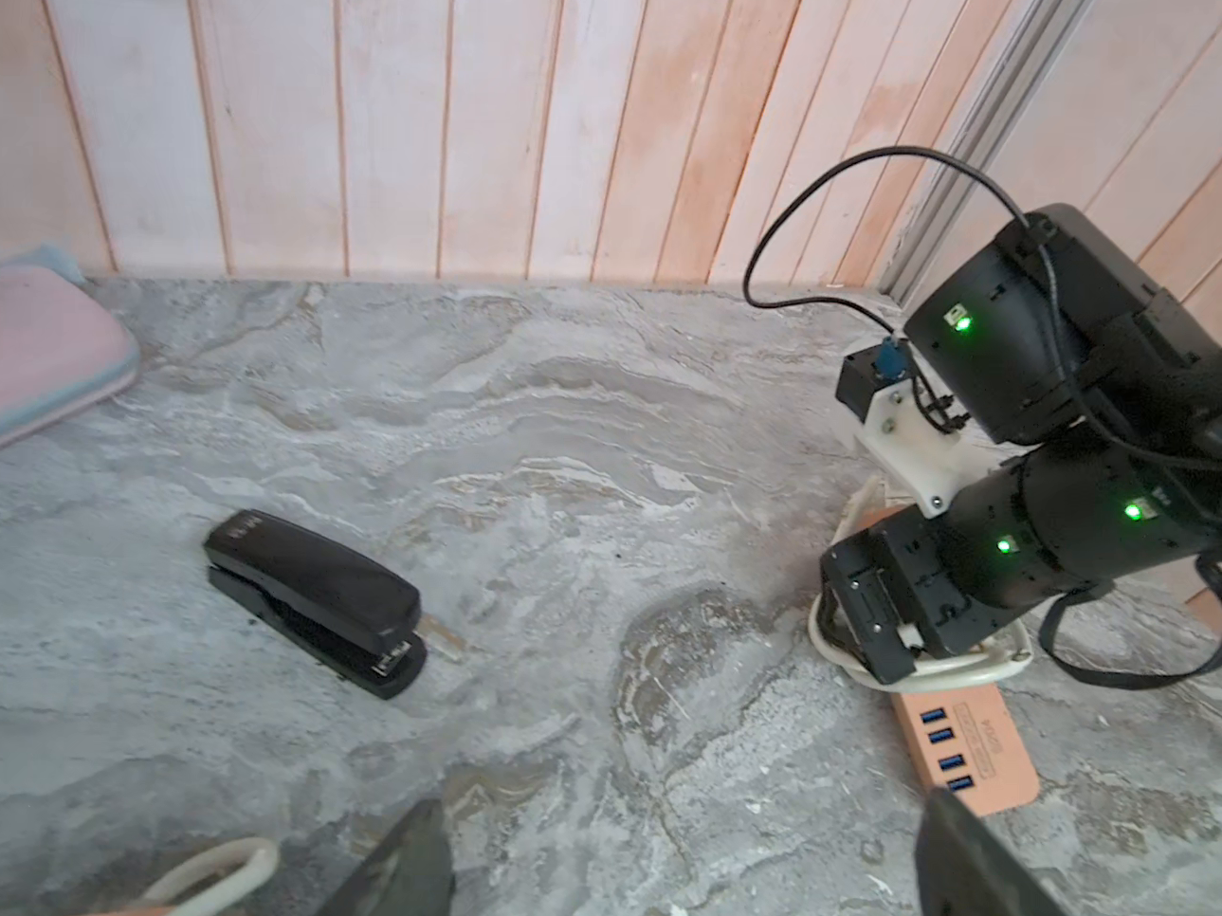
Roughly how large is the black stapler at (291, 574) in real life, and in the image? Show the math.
True span: about 10.4 cm
Edge pixels: (216, 526), (424, 660)
Span in the image = sqrt((424 - 216)^2 + (660 - 526)^2) = 247 px
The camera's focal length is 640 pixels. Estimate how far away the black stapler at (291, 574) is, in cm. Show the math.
Distance = focal length * true span / span in the image = 640 * 10.4 / 247 = 26.9 cm
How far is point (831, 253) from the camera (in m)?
0.716
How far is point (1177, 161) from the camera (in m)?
0.561
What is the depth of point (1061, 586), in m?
0.254
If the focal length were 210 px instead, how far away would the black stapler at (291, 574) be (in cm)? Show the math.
Distance = focal length * true span / span in the image = 210 * 10.4 / 247 = 8.8 cm
